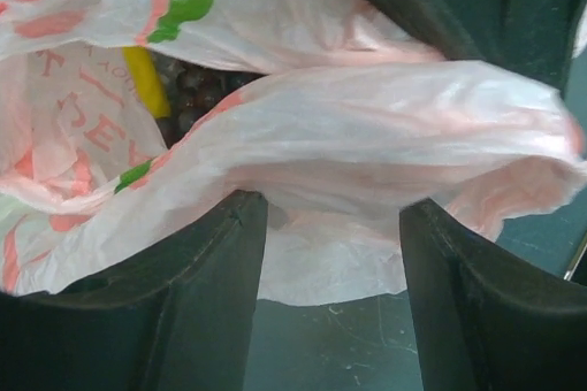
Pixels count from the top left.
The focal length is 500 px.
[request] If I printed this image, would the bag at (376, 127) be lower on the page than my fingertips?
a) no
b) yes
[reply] a
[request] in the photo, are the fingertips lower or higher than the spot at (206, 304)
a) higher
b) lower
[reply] a
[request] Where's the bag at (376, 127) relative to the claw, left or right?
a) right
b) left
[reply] a
